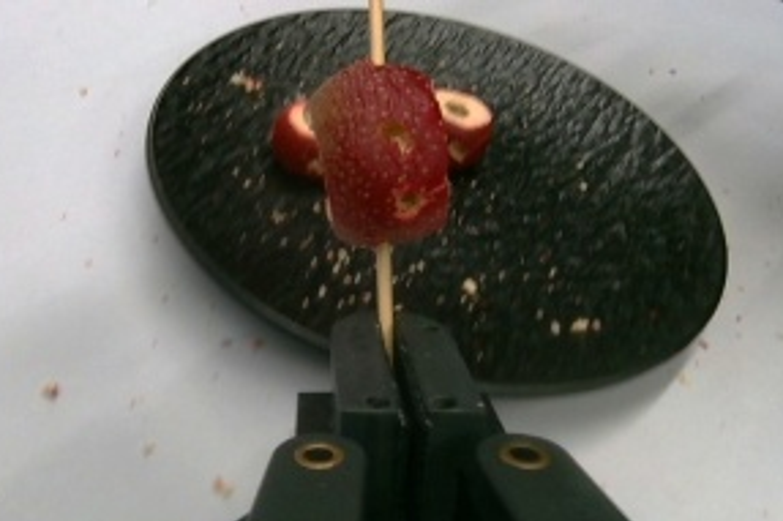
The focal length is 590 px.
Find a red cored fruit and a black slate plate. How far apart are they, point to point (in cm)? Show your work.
Red cored fruit: pixel (375, 115), depth ≈ 7.7 cm
Black slate plate: pixel (568, 274), depth ≈ 20.3 cm
Gap in the image plane ≈ 7.8 cm
Depth gap = 20.3 - 7.7 = 12.6 cm
Total distance = √(gap in the image plane² + depth gap²) = √(7.8² + 12.6²) = 14.8 cm
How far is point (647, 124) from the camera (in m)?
0.249
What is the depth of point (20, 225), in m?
0.196
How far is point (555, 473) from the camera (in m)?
0.065
